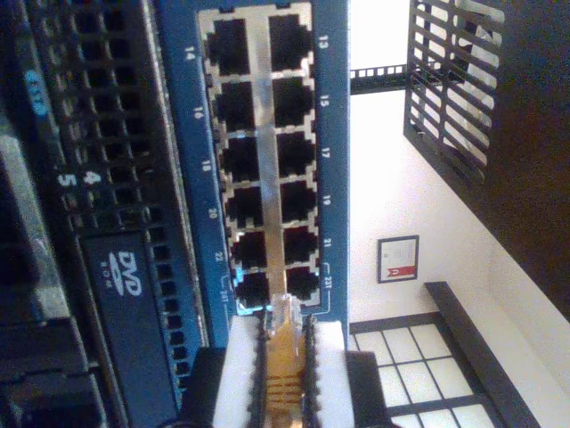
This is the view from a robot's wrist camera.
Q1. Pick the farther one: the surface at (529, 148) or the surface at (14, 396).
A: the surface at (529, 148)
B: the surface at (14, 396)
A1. A: the surface at (529, 148)

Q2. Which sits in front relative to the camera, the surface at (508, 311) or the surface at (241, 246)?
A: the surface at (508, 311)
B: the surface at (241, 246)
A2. B: the surface at (241, 246)

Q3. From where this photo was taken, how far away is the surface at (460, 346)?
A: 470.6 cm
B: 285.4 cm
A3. A: 470.6 cm

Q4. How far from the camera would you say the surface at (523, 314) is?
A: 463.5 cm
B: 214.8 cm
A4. A: 463.5 cm

